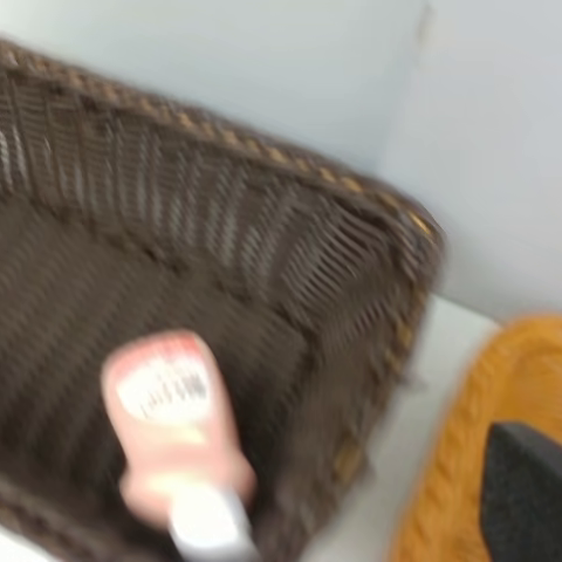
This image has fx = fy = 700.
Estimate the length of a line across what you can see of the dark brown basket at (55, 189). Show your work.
Physical size ≈ 19.4 cm
Edge pixels: (11, 529), (162, 97)
Size in the image = √((162 - 11)² + (529 - 97)²) = 458 px
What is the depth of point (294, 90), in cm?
34.8
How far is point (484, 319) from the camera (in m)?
0.398
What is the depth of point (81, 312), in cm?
39.8
